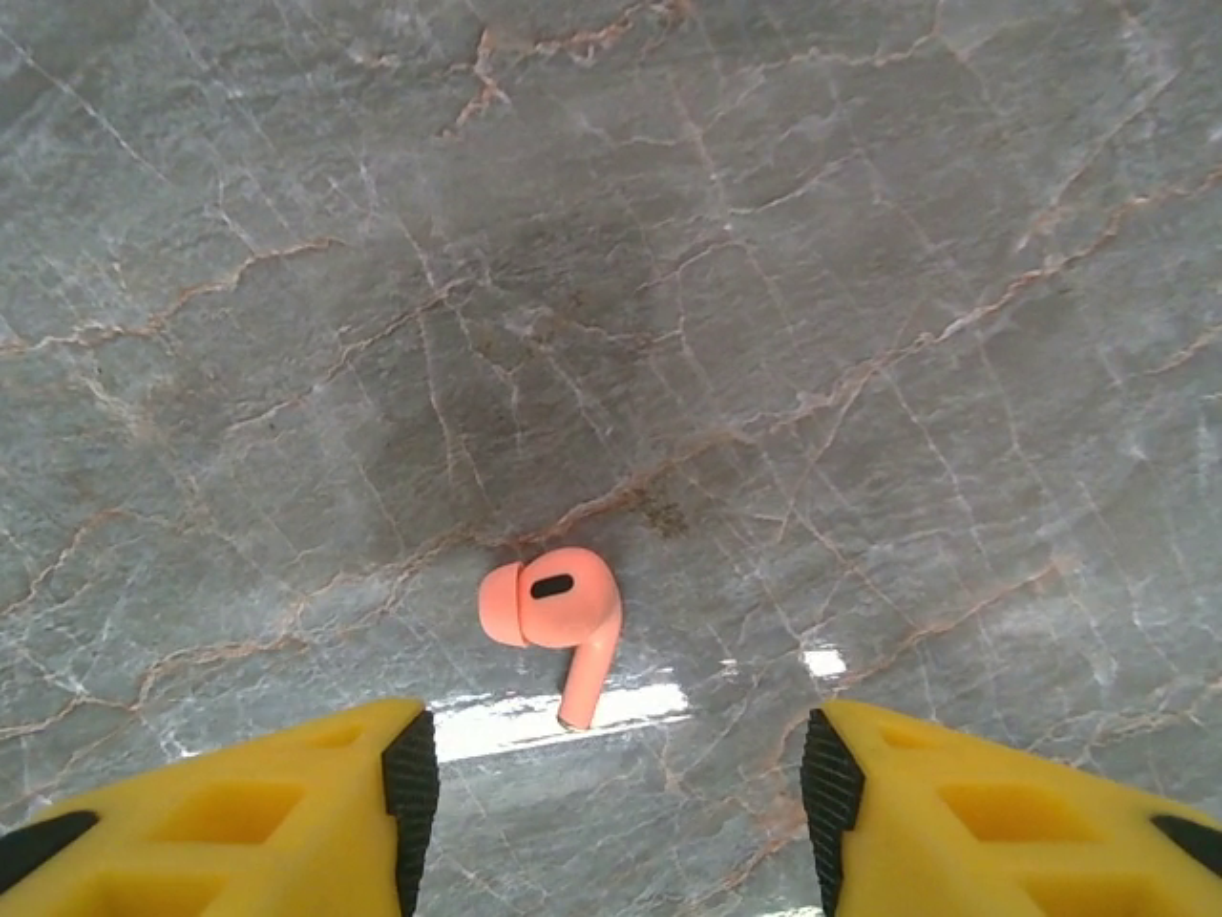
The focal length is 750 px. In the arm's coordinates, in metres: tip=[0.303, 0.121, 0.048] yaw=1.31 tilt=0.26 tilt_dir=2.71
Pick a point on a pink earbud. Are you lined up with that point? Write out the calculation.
Pink earbud: pixel (558, 602)
Going straight down, the gripper lands at: (613, 636)
Offset right in the picture: about -0.009 m
Offset up in the picture: about 0.009 m
Picture right, in the arm's axes = (cos(yaw), sin(yaw)) = (cos(1.31), sin(1.31)) = (0.258, 0.966)
Picture up, in the arm's axes = (-sin(yaw), cos(yaw)) = (-0.966, 0.258)
Move = offset right * picture right + offset up * picture up = -0.009 * (0.258, 0.966) + 0.009 * (-0.966, 0.258) = (-0.011, -0.006) m
Goal = tip + move = (0.303, 0.121) + (-0.011, -0.006) = (0.292, 0.115) m
Length of the move = sqrt((-0.011)^2 + (-0.006)^2) = 0.013 m
Lined up (within 0.02 m)? 0.013 < 0.02, so yes
